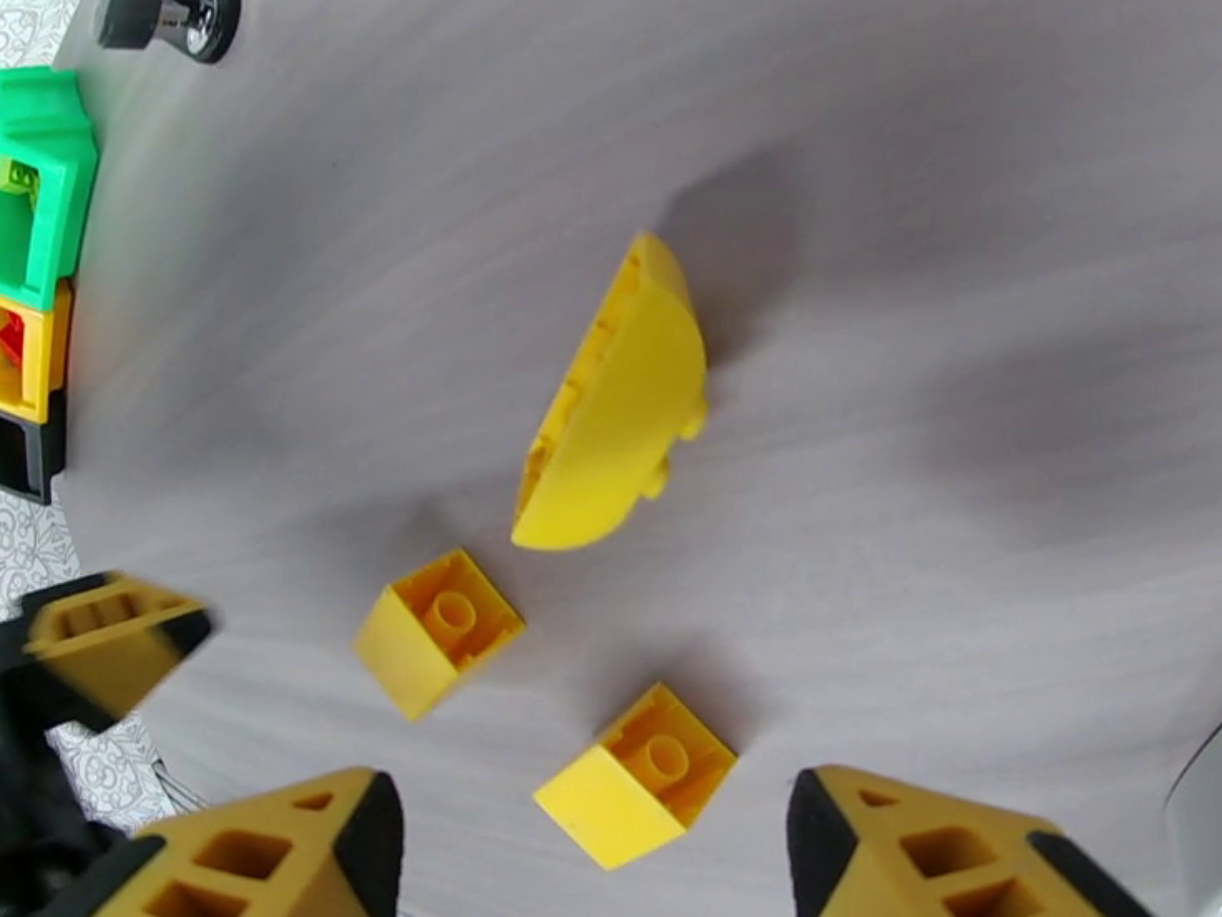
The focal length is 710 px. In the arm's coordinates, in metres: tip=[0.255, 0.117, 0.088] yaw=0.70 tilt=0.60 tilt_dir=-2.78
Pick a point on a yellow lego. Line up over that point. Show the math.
Yellow lego: pixel (636, 791)
Going straight down, the gripper lands at: (807, 591)
Offset right in the picture ≈ -0.026 m
Offset up in the picture ≈ -0.048 m
Picture right, in the arm's axes = (cos(yaw), sin(yaw)) = (cos(0.70), sin(0.70)) = (0.765, 0.644)
Picture up, in the arm's axes = (-sin(yaw), cos(yaw)) = (-0.644, 0.765)
Move = offset right × picture right + offset up × picture up = -0.026 × (0.765, 0.644) + (-0.048) × (-0.644, 0.765) = (0.011, -0.053) m
New position = tip + move = (0.255, 0.117) + (0.011, -0.053) = (0.266, 0.064) m
Distance to move = √(0.011² + (-0.053)²) = 0.054 m
Lined up before moving (within 0.02 m)? 0.054 ≥ 0.02, so no
